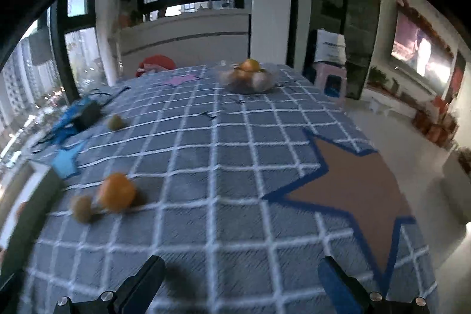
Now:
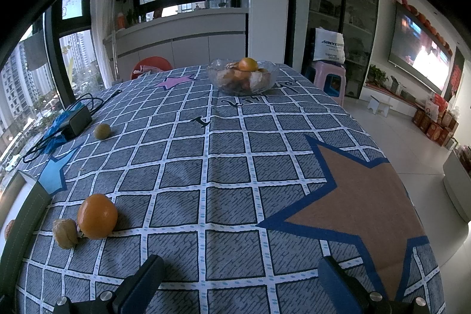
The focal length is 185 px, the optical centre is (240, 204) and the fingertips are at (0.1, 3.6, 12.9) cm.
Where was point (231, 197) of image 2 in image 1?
[236, 177]
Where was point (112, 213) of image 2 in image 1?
[131, 189]
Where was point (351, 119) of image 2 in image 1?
[345, 115]
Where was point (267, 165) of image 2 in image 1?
[267, 152]
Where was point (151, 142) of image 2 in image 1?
[163, 132]
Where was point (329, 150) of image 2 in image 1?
[323, 141]
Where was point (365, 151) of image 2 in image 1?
[356, 143]
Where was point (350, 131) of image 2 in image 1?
[343, 126]
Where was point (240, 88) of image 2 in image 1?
[243, 87]
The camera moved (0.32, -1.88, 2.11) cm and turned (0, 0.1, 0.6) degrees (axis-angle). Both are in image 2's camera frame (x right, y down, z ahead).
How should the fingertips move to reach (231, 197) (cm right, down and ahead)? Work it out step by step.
Match in image 1: (236, 177)
Lens distortion: small
Corrected for the turn = (236, 177) rotated by (0, -0.1, -0.6) degrees = (235, 177)
Shift in y = 177 - 197 = -20 px
Pixels from centre = 177 - 204 = -27 px
Depth = (focal length × move down - pixels from centre × move ahead) / shift = (185 × (-1.88) - (-27) × 2.11) / (-20) = (-347.8 - (-56.97)) / (-20) = -290.83 / (-20) = 14.5 cm
Right of the camera = (x - centre x) × depth / focal length = (231 - 240) × 14.5 / 185 = -0.7 cm
Down from the camera = (y - centre y) × depth / focal length = (197 - 204) × 14.5 / 185 = -0.5 cm
Offset = (right, down, depth) - fingertips = (-0.7, -0.5, 14.5) - (0.1, 3.6, 12.9) = (-0.8, -4.1, 1.6) cm
Would closing now pinch that exact spot? no
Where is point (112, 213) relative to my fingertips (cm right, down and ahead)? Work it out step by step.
Match in image 1: (131, 189)
Lens distortion: too large to triangulate
Depth ≈ 11.3 cm
Right of the camera ≈ -9.5 cm
Down from the camera ≈ 0.7 cm
Offset = (right, down, depth) - fingertips = (-9.5, 0.7, 11.3) - (0.1, 3.6, 12.9) = (-9.6, -2.9, -1.6) cm
Would closing now pinch that exact spot? no
